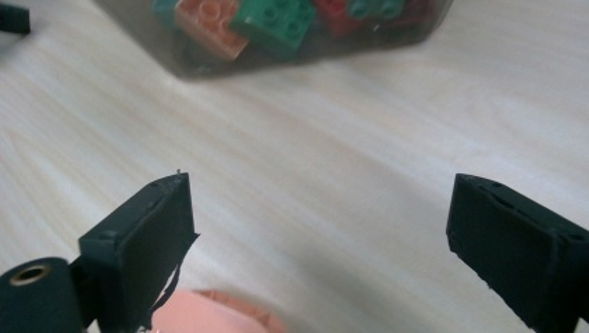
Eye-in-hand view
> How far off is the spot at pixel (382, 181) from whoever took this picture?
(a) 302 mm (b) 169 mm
(b)
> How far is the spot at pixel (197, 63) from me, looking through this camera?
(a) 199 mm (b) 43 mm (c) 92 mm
(a)
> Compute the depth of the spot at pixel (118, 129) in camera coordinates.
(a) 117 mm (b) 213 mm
(b)
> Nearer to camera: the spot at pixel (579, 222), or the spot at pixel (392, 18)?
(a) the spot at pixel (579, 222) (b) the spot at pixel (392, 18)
(a)
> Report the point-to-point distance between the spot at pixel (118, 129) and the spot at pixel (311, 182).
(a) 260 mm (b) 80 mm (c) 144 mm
(c)
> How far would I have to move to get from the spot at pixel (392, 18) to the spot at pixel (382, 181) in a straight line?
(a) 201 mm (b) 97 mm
(b)
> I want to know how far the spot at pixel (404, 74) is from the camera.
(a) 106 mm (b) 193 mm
(b)
